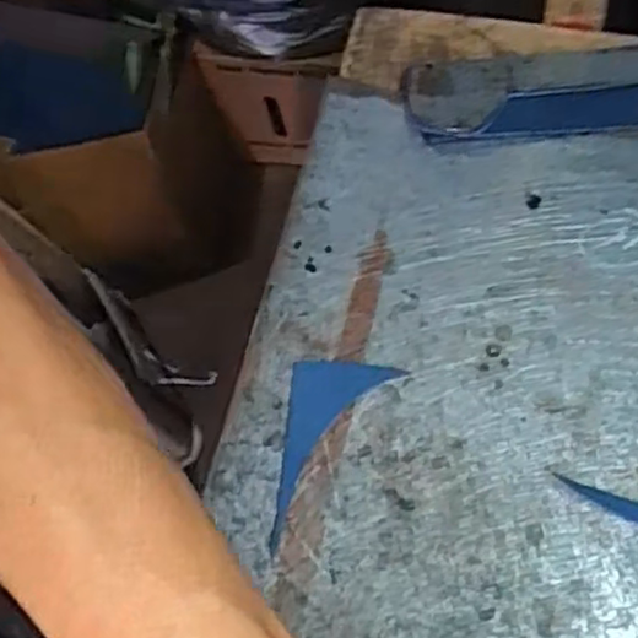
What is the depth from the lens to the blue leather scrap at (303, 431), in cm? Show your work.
Edges: (405, 371), (271, 554)
Physical span across the view: about 11.4 cm
Span in pixels = sqrt((405 - 271)^2 + (554 - 371)^2) = 227 px
Focal length: about 860 px
Distance from the camera = focal length * physical span / span in pixels = 860 * 11.4 / 227 = 43.2 cm
